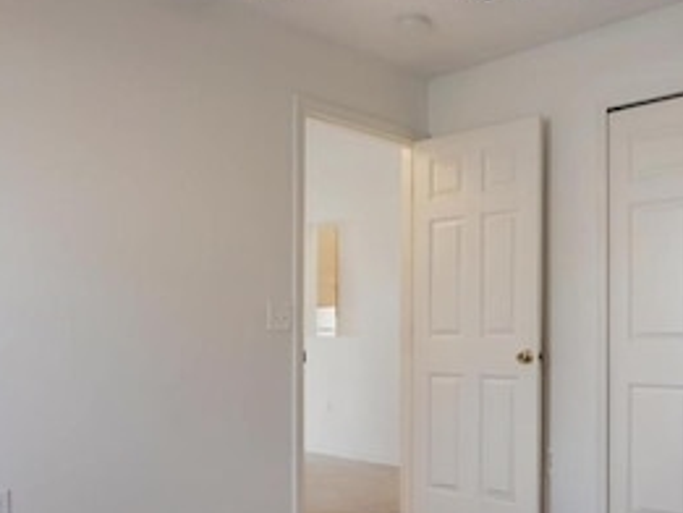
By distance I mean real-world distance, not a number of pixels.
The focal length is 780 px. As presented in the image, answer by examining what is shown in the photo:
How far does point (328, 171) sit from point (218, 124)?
3.46 metres

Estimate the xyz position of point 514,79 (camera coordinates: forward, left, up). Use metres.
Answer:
(3.94, -0.87, 0.86)

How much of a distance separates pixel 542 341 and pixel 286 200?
1378mm

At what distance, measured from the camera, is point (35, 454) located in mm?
2738

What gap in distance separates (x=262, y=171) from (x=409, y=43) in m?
0.97

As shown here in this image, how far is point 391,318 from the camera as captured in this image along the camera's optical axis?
247 inches

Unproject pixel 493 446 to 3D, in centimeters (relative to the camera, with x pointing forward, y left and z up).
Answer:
(370, -75, -94)

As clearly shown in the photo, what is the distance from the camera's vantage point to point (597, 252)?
351cm

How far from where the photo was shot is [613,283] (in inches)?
136

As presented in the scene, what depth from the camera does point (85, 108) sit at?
299 centimetres

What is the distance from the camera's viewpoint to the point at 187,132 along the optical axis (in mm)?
3282

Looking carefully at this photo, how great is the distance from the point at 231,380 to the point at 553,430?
5.05ft

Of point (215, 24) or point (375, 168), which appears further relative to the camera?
point (375, 168)

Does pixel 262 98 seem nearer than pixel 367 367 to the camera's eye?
Yes

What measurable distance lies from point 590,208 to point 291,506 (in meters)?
1.93

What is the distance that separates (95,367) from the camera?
2.92 meters

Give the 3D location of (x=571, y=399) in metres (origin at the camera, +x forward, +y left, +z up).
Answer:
(3.55, -1.10, -0.68)

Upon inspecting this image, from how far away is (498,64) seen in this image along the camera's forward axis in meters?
4.01

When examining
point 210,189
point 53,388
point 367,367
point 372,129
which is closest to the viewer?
point 53,388

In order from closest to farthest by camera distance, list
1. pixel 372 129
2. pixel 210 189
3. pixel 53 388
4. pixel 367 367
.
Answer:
pixel 53 388
pixel 210 189
pixel 372 129
pixel 367 367

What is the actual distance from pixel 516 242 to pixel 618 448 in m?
1.08

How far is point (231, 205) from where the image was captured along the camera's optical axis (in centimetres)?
339

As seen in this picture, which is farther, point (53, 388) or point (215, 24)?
point (215, 24)
